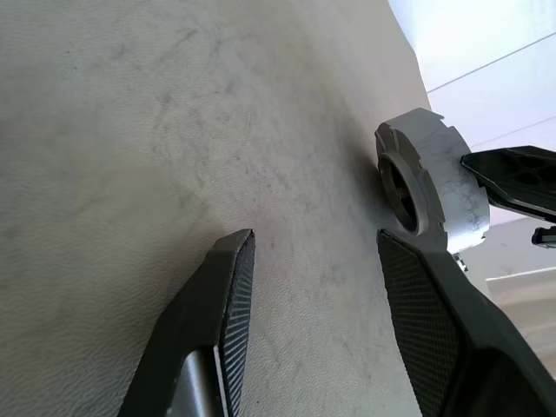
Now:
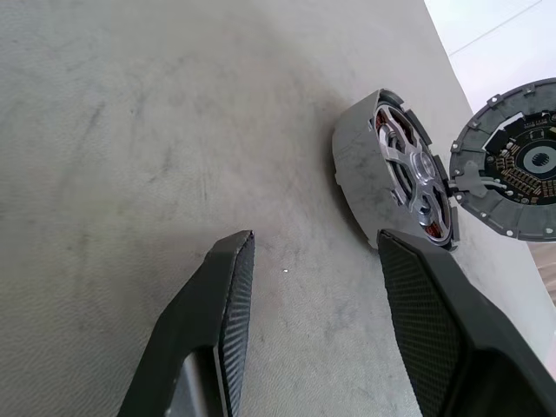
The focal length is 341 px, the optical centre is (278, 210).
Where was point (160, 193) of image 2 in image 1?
[219, 104]
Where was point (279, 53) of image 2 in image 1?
[315, 70]
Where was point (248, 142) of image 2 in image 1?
[285, 112]
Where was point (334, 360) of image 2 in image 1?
[324, 301]
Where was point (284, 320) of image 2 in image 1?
[290, 244]
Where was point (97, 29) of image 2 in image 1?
out of view
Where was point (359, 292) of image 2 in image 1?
[351, 266]
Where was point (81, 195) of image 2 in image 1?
[170, 73]
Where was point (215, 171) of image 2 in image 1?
[259, 115]
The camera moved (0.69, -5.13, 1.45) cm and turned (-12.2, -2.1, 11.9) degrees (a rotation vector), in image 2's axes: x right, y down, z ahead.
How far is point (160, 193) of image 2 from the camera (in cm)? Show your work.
Same point in image 1: (219, 104)
Lens distortion: small
Corrected for the turn = (219, 104) rotated by (12.2, 2.1, -11.9) degrees = (197, 34)
Disparity in y = 34 − 193 = -159 px
Pixels from centre = 34 − 210 = -176 px
Depth = (focal length × move down − pixels from centre × move ahead) ÷ disparity = (341 × (-5.13) − (-176) × 1.45) ÷ (-159) = (-1749.33 − (-255.2)) ÷ (-159) = -1494.13 ÷ (-159) = 9.4 cm
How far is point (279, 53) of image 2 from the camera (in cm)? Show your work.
Same point in image 1: (315, 70)
Lens distortion: small
Corrected for the turn = (315, 70) rotated by (12.2, 2.1, -11.9) degrees = (291, -32)
Disparity in y = -32 − 53 = -85 px
Pixels from centre = -32 − 210 = -242 px
Depth = (focal length × move down − pixels from centre × move ahead) ÷ disparity = (341 × (-5.13) − (-242) × 1.45) ÷ (-85) = (-1749.33 − (-350.9)) ÷ (-85) = -1398.43 ÷ (-85) = 16.5 cm
